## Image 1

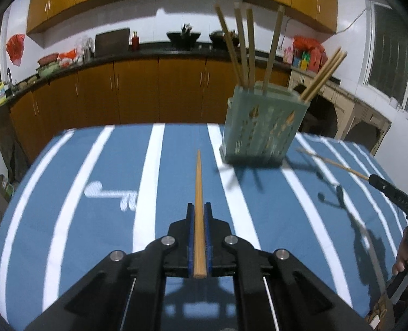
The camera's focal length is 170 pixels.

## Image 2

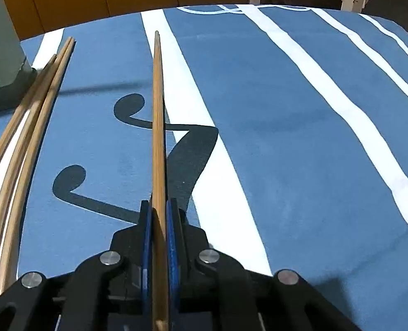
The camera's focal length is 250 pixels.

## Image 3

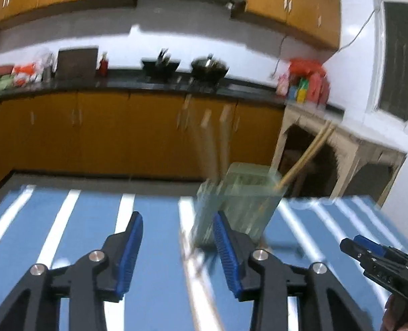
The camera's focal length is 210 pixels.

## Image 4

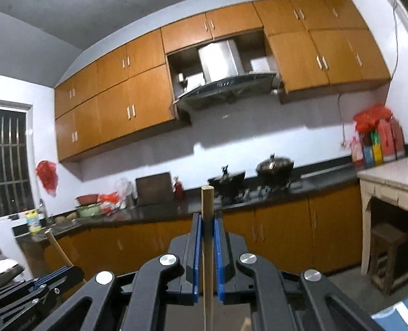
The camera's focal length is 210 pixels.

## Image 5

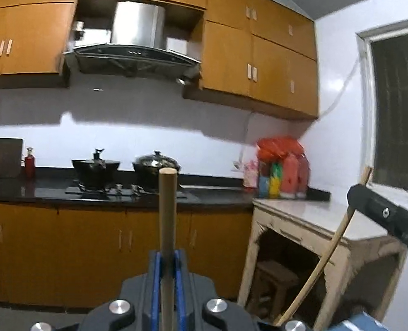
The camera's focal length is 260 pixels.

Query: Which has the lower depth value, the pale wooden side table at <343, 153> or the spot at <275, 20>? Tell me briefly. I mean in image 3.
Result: Closer: the pale wooden side table at <343, 153>
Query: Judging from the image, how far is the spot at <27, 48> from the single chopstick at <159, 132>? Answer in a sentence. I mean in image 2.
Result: The distance is about 24.4cm.
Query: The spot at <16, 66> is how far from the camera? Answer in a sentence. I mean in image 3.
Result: That's 122.7cm.
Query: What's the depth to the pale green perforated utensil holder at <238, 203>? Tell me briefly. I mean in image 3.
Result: Depth: 30.6cm.
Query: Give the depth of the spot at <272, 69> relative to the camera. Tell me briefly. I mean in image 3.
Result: Somewhere near 194.5cm.
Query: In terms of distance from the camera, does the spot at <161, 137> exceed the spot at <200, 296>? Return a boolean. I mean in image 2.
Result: True
